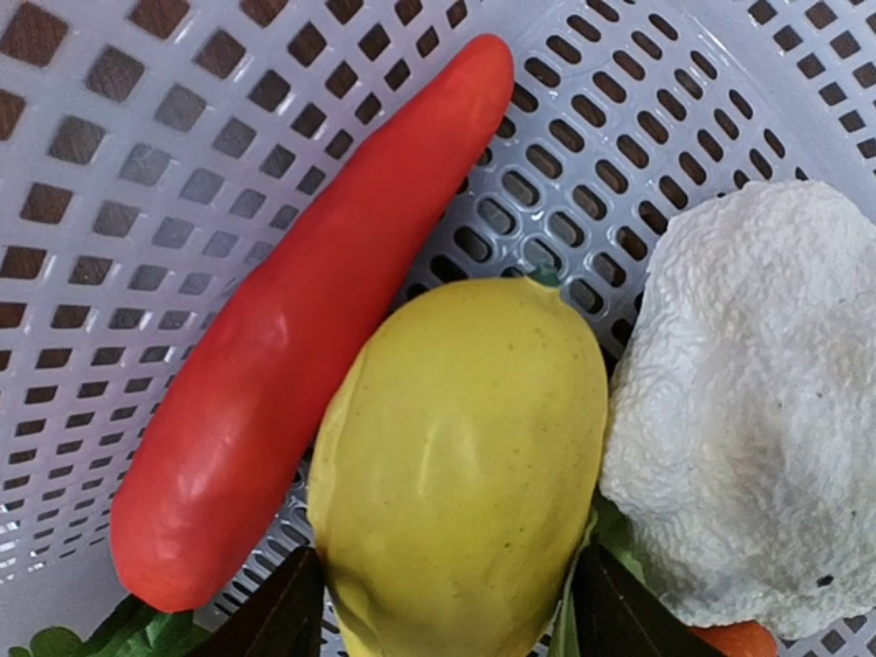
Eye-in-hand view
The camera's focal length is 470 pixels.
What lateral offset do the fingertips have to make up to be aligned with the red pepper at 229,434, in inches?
1.9 in to the left
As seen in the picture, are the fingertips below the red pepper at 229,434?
yes
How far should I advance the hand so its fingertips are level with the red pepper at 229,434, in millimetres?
12 mm
